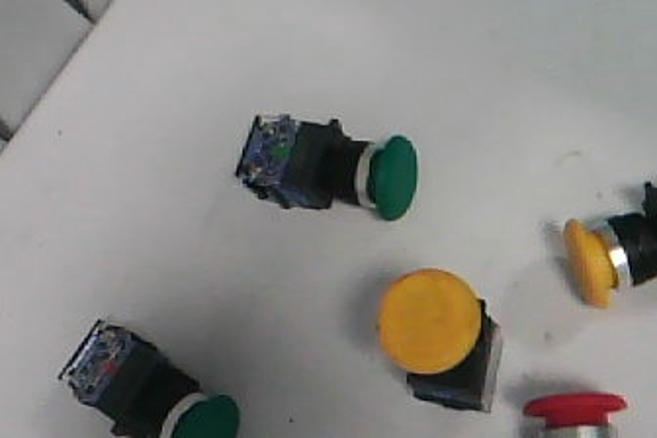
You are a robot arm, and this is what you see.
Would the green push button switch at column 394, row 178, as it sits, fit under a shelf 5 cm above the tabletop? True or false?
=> True
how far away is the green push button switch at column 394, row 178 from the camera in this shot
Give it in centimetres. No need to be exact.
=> 43
